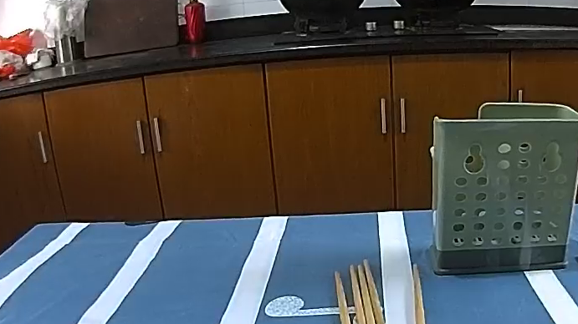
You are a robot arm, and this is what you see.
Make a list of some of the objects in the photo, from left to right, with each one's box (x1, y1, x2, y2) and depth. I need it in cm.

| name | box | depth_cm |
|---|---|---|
| wooden cabinet | [43, 78, 162, 222] | 150.2 |
| wooden cabinet | [144, 65, 276, 218] | 152.0 |
| wooden cabinet | [265, 58, 394, 215] | 154.9 |
| wooden cabinet | [391, 53, 509, 210] | 151.4 |

